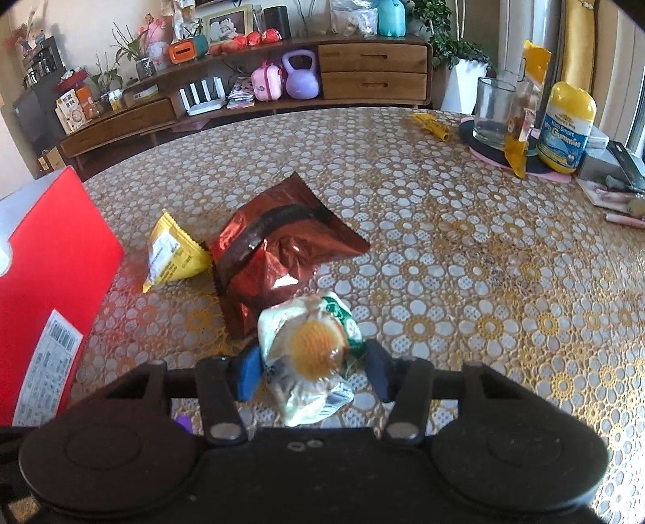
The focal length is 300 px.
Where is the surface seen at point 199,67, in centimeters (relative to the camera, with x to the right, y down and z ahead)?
(-66.3, -118.0, 132.0)

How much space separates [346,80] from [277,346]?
1.442 m

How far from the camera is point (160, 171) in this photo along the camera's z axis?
0.353 m

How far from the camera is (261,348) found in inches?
5.07

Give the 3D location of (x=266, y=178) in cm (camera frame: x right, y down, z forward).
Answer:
(-5.1, -10.0, 29.7)

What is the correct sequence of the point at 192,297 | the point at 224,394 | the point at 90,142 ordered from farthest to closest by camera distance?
the point at 90,142
the point at 192,297
the point at 224,394

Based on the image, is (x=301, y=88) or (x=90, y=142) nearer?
(x=301, y=88)

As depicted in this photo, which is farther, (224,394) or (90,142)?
(90,142)

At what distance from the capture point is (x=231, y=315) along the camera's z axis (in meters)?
0.191

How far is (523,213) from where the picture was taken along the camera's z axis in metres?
0.228

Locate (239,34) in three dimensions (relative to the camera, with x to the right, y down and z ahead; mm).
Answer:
(-432, -1358, 1256)

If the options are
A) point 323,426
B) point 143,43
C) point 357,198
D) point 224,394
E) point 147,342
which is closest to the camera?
point 224,394

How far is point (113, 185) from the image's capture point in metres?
0.359

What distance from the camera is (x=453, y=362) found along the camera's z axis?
0.157 meters

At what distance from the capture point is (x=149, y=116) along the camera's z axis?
140.4 centimetres

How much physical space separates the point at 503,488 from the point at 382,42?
147.8cm

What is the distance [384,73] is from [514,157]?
1.193 meters

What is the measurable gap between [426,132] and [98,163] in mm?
2340

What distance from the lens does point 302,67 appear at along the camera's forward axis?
122.6cm

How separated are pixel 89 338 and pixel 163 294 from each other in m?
0.081

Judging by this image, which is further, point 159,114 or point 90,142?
point 90,142

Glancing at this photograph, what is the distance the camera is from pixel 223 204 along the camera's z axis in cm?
27.9

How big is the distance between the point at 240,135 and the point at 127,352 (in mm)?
321
